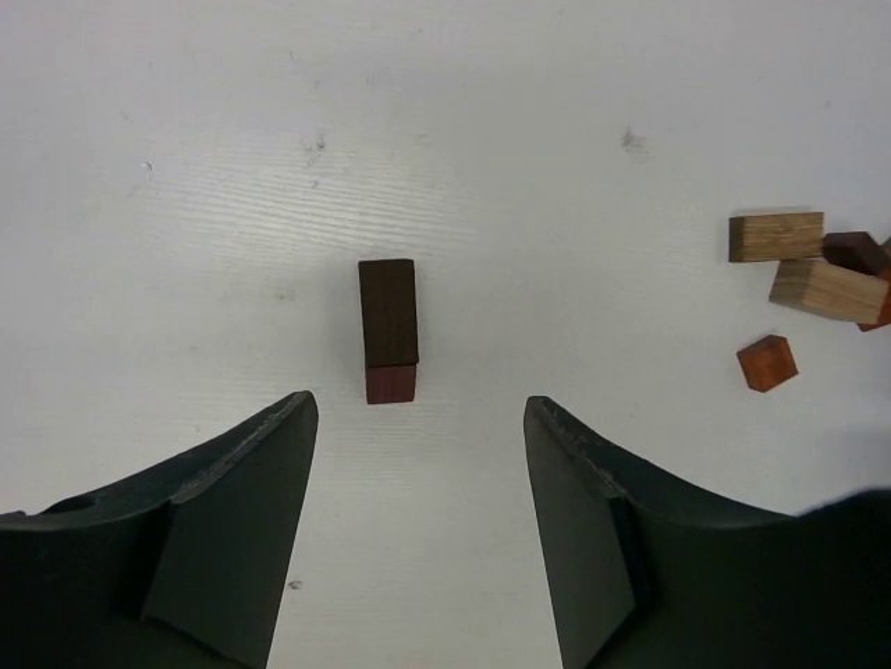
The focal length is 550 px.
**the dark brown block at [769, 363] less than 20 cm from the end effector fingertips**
no

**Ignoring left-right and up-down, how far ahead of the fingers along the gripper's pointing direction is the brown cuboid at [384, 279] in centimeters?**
approx. 13.7 cm

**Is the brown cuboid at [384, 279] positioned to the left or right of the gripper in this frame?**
left

